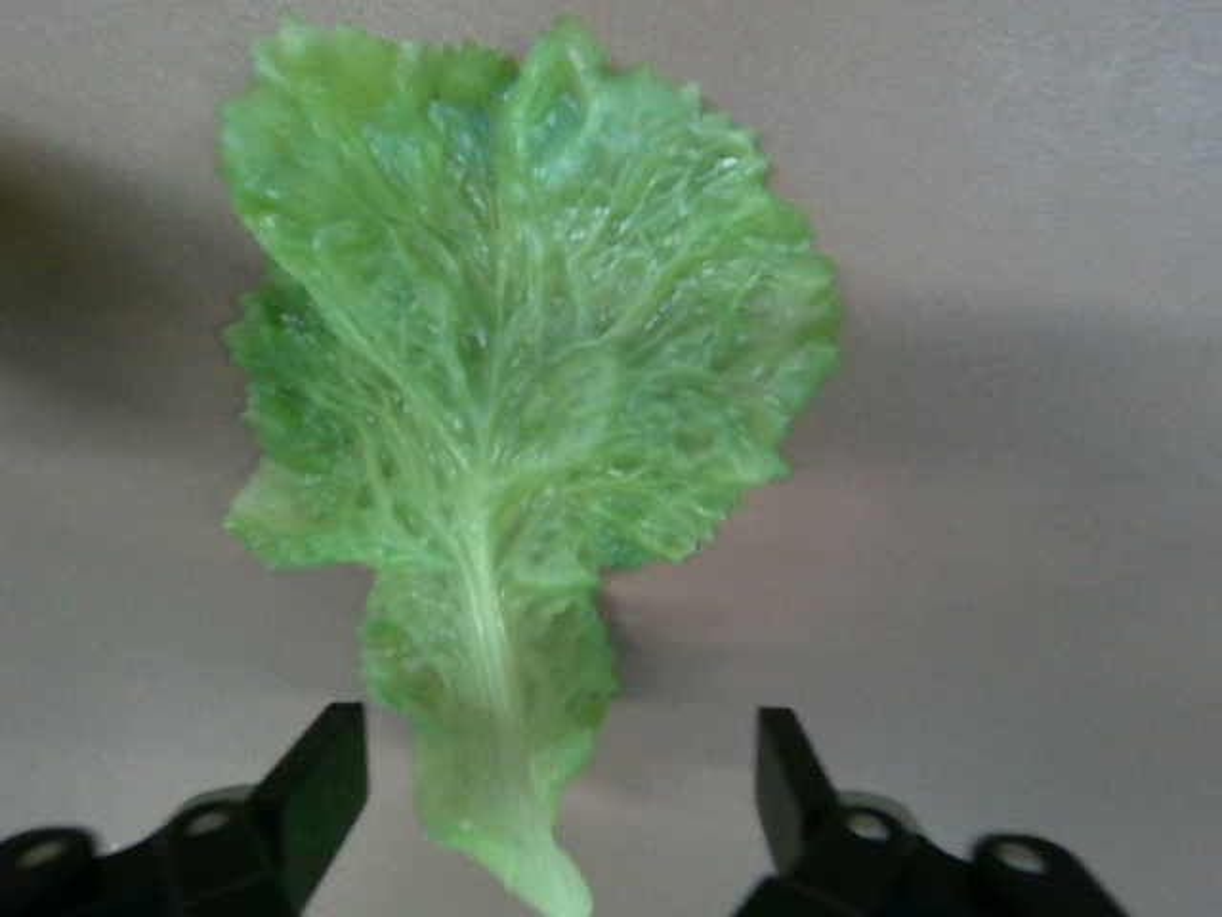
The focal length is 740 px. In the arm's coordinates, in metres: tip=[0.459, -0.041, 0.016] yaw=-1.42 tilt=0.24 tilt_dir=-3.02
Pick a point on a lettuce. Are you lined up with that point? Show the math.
Lettuce: at (503, 480)
Spot straight below the gripper: (567, 730)
Offset right in the image ≈ -0.010 m
Offset up in the image ≈ 0.061 m
Image right, in the arm's axes = (cos(yaw), sin(yaw)) = (cos(-1.42), sin(-1.42)) = (0.150, -0.989)
Image up, in the arm's axes = (-sin(yaw), cos(yaw)) = (0.989, 0.150)
Move = offset right · image right + offset up · image up = -0.010 · (0.150, -0.989) + 0.061 · (0.989, 0.150) = (0.059, 0.019) m
Target = tip + move = (0.459, -0.041) + (0.059, 0.019) = (0.518, -0.022) m
Distance to move = √(0.059² + 0.019²) = 0.062 m
Lined up (within 0.02 m)? 0.062 ≥ 0.02, so no
